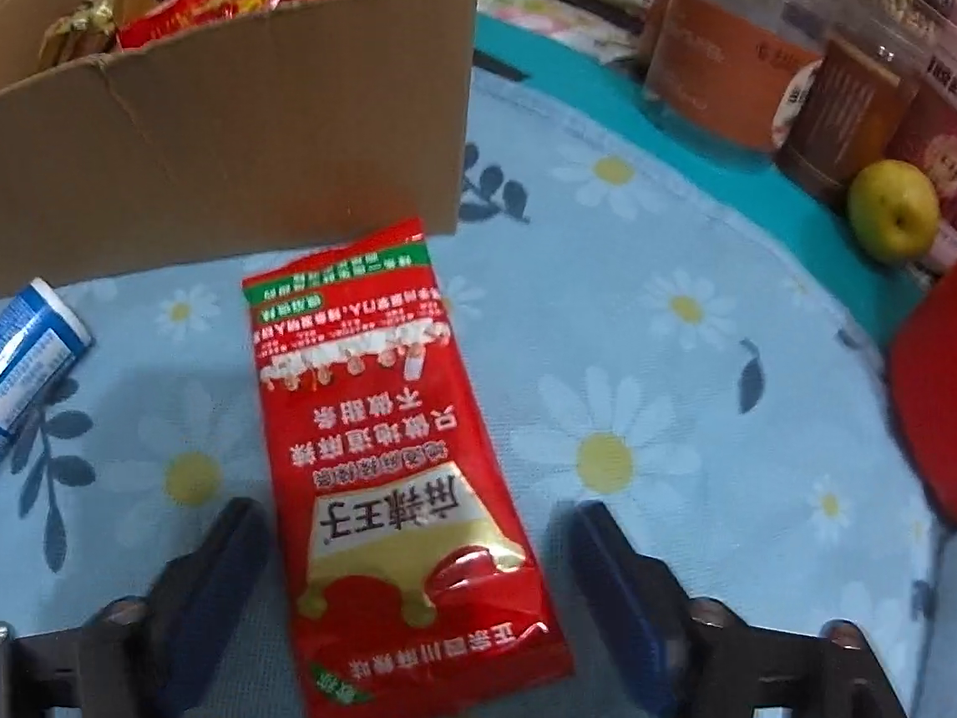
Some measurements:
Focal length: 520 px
I'm curious how wide the red snack bag near (422, 610) is. Answer in a sentence. Answer: The real width of the red snack bag near (422, 610) is roughly 5 centimetres.
Q: distance between the box near (301, 124) and the red snack bag near (422, 610)? Answer in a sentence. Answer: The vector from the box near (301, 124) to the red snack bag near (422, 610) has a length of 12 centimetres.
